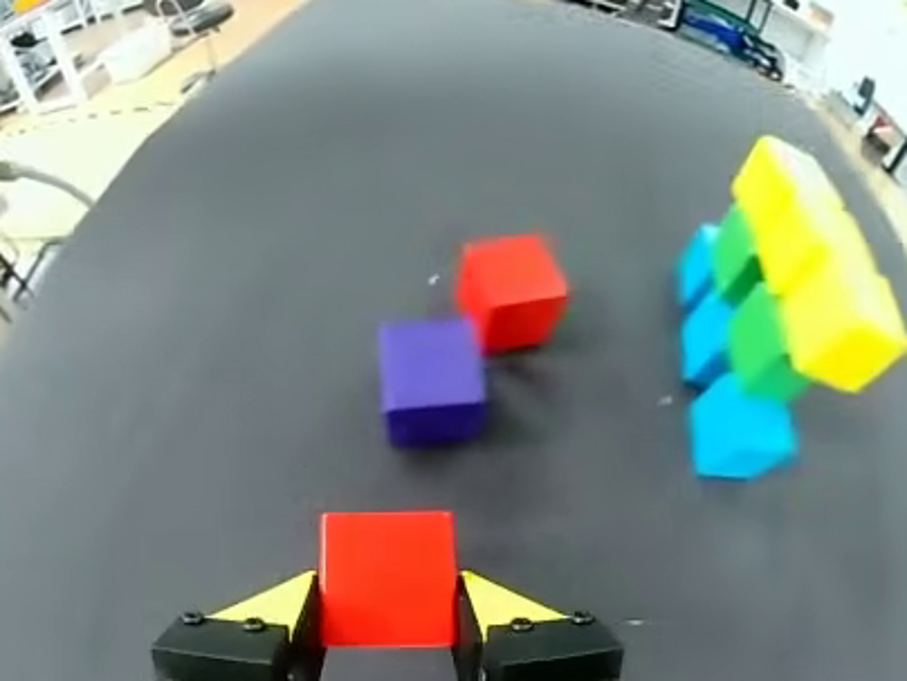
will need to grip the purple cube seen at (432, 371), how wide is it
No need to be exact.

3cm

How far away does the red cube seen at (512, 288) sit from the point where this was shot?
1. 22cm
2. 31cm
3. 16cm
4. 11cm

3

